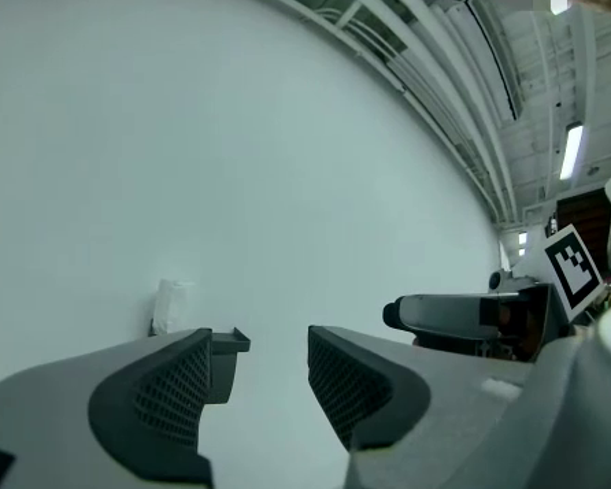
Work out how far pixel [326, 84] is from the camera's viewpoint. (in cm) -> That's 79 cm.
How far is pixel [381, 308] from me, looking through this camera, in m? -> About 0.79 m from the camera.
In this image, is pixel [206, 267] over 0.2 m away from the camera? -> yes
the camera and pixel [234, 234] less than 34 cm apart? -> no
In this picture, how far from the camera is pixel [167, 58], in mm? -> About 375 mm.
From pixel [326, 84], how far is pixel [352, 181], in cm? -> 49 cm or so.
